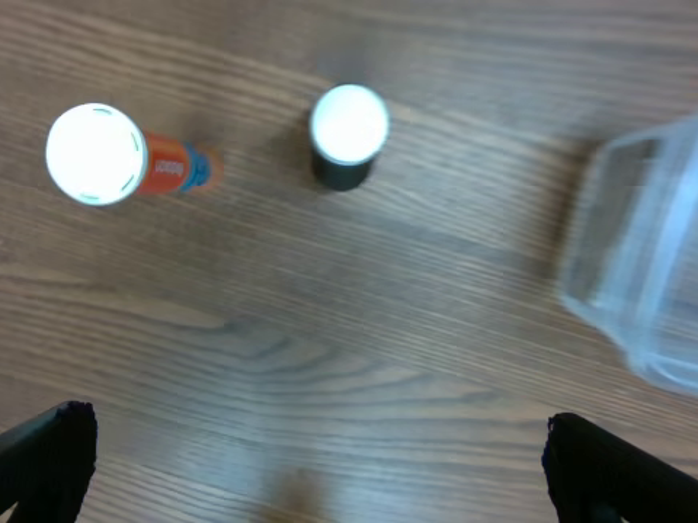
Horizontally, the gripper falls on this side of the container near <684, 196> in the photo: left
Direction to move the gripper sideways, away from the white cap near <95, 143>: right.
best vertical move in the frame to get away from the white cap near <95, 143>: down
